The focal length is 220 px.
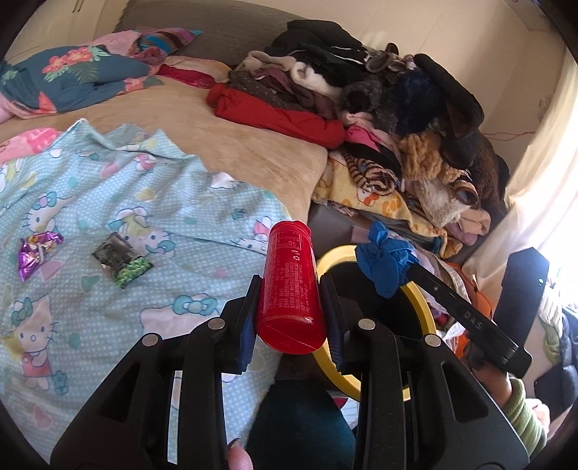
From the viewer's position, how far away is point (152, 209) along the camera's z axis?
0.28 m

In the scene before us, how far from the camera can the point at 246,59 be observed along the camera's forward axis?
0.70m

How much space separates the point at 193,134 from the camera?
501 millimetres

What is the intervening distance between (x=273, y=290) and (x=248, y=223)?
234 millimetres

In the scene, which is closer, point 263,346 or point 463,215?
point 263,346

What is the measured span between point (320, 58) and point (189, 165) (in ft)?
2.48

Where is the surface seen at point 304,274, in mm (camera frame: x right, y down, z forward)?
(8, 22, 110)

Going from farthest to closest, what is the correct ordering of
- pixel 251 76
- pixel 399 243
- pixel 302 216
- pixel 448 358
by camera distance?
pixel 251 76
pixel 302 216
pixel 399 243
pixel 448 358

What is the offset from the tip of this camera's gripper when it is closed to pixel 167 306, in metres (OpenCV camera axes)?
(-0.129, 0.047, 0.070)

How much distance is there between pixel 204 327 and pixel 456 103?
941mm

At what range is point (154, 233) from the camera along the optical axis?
26.2 cm

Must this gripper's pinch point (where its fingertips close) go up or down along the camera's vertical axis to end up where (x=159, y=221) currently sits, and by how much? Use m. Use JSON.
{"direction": "up", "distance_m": 0.046}

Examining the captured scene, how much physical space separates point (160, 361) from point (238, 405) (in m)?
0.17

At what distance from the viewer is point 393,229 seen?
2.889 feet

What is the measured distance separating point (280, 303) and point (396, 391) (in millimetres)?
59

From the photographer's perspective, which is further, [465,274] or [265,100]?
[465,274]

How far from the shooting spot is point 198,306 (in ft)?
0.72

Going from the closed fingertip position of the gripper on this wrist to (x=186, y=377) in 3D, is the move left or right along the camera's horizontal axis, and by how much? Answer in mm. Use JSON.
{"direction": "left", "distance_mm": 30}

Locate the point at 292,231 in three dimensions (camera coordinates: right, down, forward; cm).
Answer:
(0.3, 0.1, 14.7)

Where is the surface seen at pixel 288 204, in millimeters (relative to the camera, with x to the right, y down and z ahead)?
(-1, -51, 451)

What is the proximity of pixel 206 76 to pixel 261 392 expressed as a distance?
1263mm

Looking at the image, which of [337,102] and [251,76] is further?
[337,102]

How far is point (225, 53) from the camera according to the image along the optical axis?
3.393 feet

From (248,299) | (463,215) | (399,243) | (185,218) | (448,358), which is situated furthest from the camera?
(463,215)

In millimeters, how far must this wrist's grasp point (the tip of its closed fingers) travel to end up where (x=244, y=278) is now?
154

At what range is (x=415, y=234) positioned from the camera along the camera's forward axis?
2.840ft

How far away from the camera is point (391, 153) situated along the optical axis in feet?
2.59
